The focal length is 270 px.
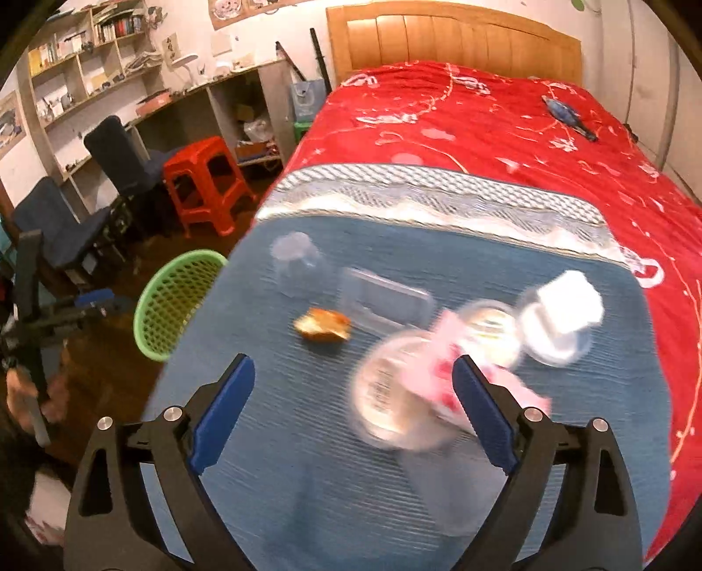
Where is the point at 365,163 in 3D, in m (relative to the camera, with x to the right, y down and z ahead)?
(0.024, -0.231, 0.484)

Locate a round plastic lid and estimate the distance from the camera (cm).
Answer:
[390, 395], 18.0 cm

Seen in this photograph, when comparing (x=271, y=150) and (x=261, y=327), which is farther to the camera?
(x=271, y=150)

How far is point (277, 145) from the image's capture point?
4.687ft

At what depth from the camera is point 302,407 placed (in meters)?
0.208

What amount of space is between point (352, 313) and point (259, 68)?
1486 mm

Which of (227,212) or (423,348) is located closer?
(423,348)

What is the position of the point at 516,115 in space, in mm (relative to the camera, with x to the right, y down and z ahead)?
(669, -688, 796)

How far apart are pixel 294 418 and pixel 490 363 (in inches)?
6.37

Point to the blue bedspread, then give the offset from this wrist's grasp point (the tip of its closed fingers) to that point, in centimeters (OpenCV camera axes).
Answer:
(272,460), offset (-6.6, 10.7, 4.9)

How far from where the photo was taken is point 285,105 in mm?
1407

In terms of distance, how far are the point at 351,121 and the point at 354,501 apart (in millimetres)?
836

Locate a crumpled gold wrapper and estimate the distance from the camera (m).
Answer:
(323, 330), 0.239 m

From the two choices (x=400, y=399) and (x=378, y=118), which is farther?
(x=378, y=118)

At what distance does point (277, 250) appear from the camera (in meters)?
0.276

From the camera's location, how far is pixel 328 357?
0.784ft

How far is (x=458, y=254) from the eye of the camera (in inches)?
12.13

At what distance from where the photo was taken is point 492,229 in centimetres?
33.6

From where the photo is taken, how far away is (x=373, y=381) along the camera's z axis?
0.612ft

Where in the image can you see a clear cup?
(298, 263)

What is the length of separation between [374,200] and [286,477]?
37.8 cm
